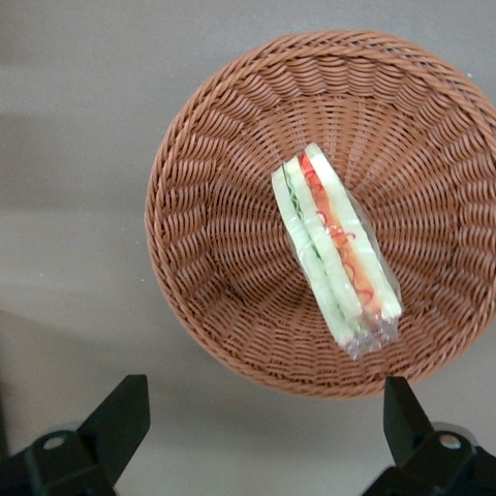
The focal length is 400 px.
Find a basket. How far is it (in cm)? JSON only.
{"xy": [224, 301], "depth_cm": 37.0}
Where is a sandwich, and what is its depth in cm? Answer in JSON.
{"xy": [332, 248], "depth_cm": 27.1}
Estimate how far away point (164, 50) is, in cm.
32.7
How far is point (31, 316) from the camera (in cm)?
41.4
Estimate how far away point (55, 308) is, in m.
0.409
